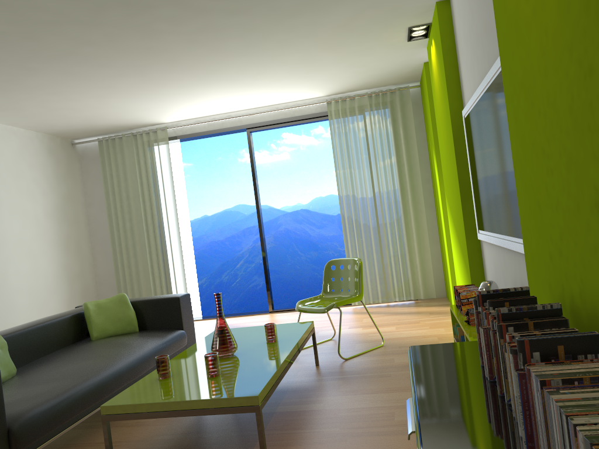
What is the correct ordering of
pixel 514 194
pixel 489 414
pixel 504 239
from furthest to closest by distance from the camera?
1. pixel 504 239
2. pixel 514 194
3. pixel 489 414

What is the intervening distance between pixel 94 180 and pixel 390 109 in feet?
13.4

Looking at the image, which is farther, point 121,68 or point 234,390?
point 121,68

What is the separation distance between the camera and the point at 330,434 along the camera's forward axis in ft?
8.88

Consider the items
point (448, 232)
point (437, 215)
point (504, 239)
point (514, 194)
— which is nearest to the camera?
point (514, 194)

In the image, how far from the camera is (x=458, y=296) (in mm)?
3478

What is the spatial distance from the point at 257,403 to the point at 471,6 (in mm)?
2542

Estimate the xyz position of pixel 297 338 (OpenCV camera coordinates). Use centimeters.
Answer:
(-1, 77, 349)

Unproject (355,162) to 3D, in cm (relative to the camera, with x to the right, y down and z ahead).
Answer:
(68, -76, 636)

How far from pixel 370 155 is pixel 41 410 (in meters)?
4.65

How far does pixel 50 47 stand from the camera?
12.5ft

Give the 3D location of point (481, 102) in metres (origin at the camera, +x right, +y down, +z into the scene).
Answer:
(1.05, -0.70, 2.98)

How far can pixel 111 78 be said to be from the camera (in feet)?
15.4

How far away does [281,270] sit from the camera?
12940mm

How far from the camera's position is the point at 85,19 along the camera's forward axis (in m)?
3.44

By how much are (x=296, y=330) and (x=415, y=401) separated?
2.36m

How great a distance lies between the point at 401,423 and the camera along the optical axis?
2.74 meters

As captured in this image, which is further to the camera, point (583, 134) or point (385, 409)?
point (385, 409)

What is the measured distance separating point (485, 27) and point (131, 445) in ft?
9.84

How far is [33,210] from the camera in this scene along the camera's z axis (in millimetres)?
6127

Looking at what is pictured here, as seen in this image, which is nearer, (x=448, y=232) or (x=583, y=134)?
(x=583, y=134)

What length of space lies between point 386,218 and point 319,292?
681 cm

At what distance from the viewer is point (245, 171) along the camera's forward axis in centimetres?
1293
